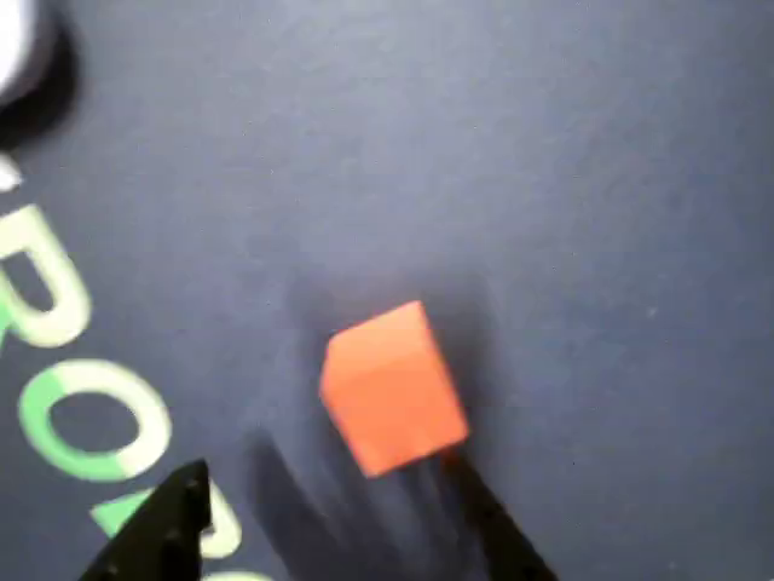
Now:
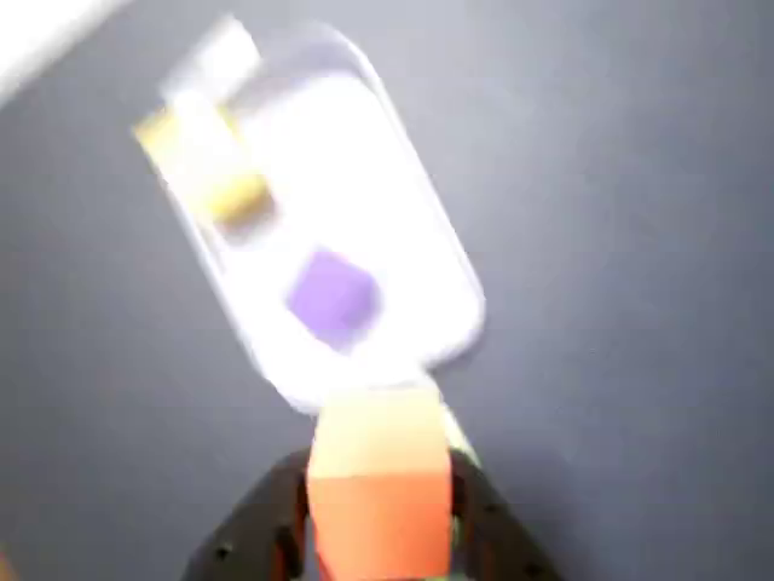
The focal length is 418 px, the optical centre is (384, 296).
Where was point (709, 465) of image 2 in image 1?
[497, 278]
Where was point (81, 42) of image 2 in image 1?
out of view
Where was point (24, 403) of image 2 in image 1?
out of view
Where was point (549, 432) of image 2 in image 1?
[266, 185]
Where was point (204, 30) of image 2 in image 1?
out of view
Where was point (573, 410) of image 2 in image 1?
[310, 153]
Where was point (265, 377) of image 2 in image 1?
out of view
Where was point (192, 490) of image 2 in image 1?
out of view
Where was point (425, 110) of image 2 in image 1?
out of view
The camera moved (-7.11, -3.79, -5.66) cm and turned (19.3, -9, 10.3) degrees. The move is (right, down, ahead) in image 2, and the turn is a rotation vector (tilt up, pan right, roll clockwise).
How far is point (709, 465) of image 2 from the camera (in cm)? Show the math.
In image 1: (497, 278)
Lens distortion: small
Without the rotation = (497, 278) rotated by (-19.3, 9, -10.3) degrees = (585, 396)
Shift in x = 585 - 709 = -124 px
Pixels from centre = 585 - 384 = 201 px
Depth = (focal length · move right - pixels from centre · move ahead) / shift = (418 · (-7.11) - 201 · (-5.66)) / (-124) = (-2971.98 - (-1137.66)) / (-124) = -1834.32 / (-124) = 14.8 cm
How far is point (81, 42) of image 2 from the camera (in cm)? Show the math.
In image 1: out of view, so can't triangulate
Depth ≈ 18.2 cm
